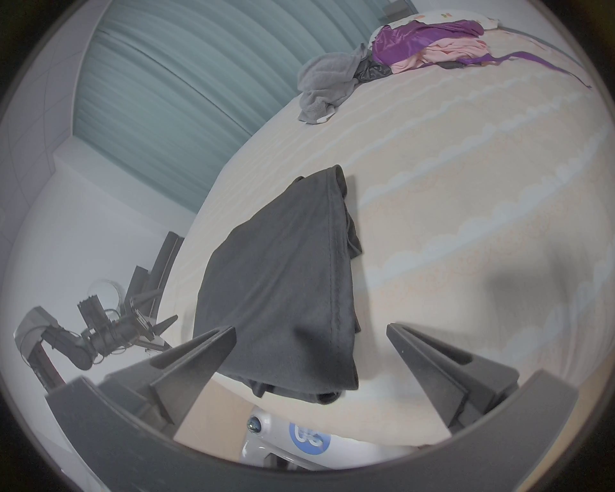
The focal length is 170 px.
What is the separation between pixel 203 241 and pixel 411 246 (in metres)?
0.59

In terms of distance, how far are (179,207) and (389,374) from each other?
9.573 ft

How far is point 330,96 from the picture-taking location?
302 mm

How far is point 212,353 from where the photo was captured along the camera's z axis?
0.07 m

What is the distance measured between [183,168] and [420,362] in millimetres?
2389

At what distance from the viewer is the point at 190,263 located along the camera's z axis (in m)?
0.53

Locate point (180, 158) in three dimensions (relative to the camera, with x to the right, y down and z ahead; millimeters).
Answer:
(-1458, -1010, 1483)

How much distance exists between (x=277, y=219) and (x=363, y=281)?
0.12 metres

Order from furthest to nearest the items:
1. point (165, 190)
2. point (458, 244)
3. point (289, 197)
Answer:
point (165, 190)
point (289, 197)
point (458, 244)

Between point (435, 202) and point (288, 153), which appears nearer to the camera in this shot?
point (435, 202)

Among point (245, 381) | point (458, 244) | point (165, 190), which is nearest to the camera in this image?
point (458, 244)

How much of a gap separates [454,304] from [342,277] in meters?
0.08

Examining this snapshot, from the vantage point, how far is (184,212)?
2165 millimetres

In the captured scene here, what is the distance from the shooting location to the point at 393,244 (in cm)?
11.7

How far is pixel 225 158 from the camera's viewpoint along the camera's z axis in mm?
1578

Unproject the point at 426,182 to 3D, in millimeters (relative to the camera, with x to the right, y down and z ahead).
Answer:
(101, -55, 117)

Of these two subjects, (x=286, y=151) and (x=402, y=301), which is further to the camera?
(x=286, y=151)

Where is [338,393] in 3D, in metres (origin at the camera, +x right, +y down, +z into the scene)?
(0.021, 0.099, 0.089)

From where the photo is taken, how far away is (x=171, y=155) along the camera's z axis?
1.42 m

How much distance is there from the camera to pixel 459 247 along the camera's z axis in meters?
0.08

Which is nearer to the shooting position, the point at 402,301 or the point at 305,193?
the point at 402,301

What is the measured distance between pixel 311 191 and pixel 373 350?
0.15m

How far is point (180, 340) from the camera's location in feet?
1.05
